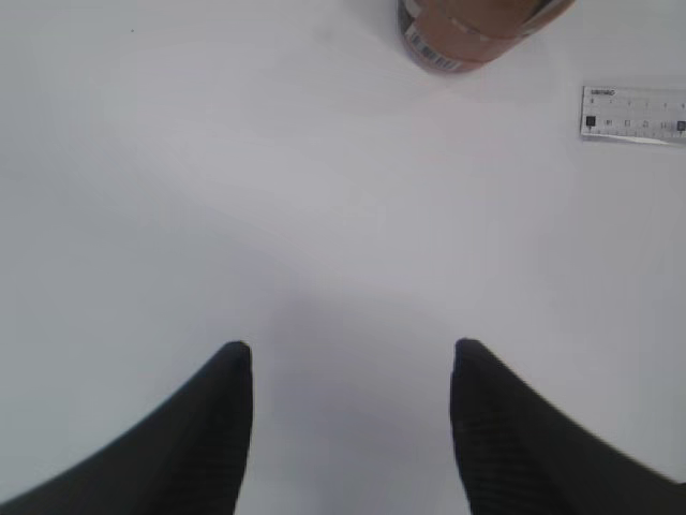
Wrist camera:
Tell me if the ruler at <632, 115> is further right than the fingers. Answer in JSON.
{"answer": true}
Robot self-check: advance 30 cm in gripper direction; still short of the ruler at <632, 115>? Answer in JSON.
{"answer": false}
